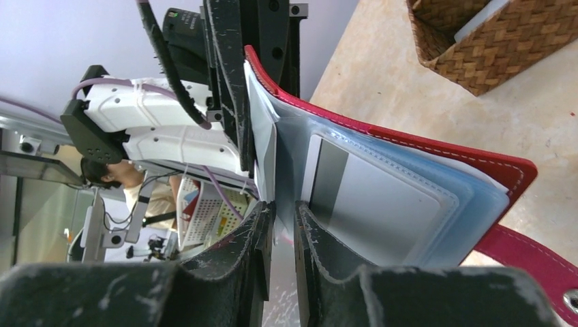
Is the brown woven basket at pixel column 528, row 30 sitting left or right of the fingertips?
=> right
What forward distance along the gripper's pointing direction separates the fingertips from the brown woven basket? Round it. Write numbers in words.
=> fifteen centimetres
